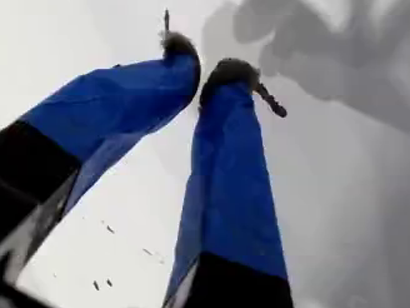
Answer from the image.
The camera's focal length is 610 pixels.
Input: I want to know how far the surface at (x=405, y=214) is from the camera.
Output: The surface at (x=405, y=214) sits about 0.151 metres away.
Input: Quick check: how far is the surface at (x=405, y=214) from the surface at (x=318, y=294)?
Output: Roughly 0.045 metres in a straight line.
Input: Depth reading at the surface at (x=181, y=5)?
Output: Approximately 0.165 metres.
Input: In terms of depth, which comes first from the camera: the surface at (x=109, y=299) or the surface at (x=282, y=39)?
Output: The surface at (x=282, y=39) is closest.
Input: What depth does the camera see the surface at (x=318, y=294) at?
Output: Close to 0.184 metres.
Input: If you stretched a string from the surface at (x=265, y=78) straight to the surface at (x=345, y=265), how long would it be?
Output: Around 0.057 metres, point to point.
Input: Give me the depth of the surface at (x=345, y=265).
Output: I'd estimate 0.171 metres.
Input: What's the 3D distance the surface at (x=181, y=5) to the surface at (x=109, y=299)?
Output: Roughly 0.153 metres in a straight line.
